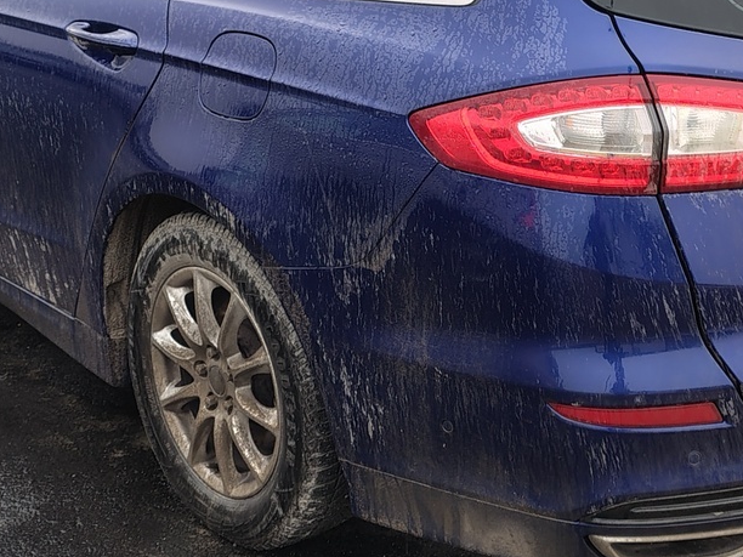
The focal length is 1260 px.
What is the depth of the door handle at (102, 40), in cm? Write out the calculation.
Opposite edges: (66, 34), (139, 41)
True size: about 13.9 cm
Apparent size = sqrt((139 - 66)^2 + (41 - 34)^2) = 73 px
Depth = focal length * true size / apparent size = 1260 * 13.9 / 73 = 239.9 cm
